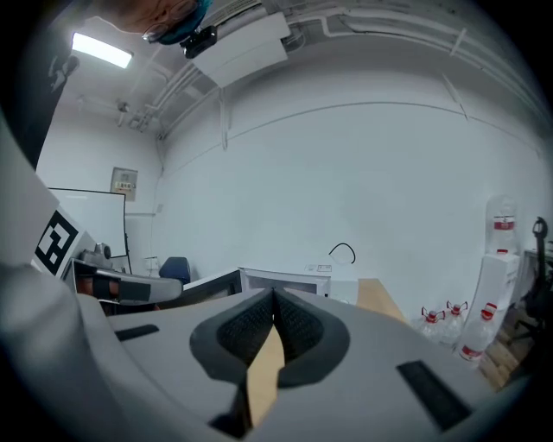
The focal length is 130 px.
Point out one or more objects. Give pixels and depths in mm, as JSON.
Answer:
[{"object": "microwave", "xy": [286, 278], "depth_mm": 405}]

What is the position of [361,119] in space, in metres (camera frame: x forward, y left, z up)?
(0.730, -0.639, 0.767)

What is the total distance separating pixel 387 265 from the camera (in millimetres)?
686

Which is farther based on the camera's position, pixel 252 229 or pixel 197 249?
pixel 197 249

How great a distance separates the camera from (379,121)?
0.674 metres

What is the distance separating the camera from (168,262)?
122.9 cm

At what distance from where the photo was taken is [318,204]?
87.6cm

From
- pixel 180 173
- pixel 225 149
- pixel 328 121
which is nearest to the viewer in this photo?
pixel 328 121

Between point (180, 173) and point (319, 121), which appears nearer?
point (319, 121)

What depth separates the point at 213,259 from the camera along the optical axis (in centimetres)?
127.8

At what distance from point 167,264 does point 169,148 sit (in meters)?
2.051

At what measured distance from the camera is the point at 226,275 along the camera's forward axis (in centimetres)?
40.5

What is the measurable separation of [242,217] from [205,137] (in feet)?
4.018

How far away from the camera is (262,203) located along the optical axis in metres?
1.046

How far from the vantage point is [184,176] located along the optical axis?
5.036ft

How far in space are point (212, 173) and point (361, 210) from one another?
1435 millimetres

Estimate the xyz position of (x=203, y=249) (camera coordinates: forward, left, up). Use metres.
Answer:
(1.346, 0.828, -0.326)

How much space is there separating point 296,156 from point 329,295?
93.4cm
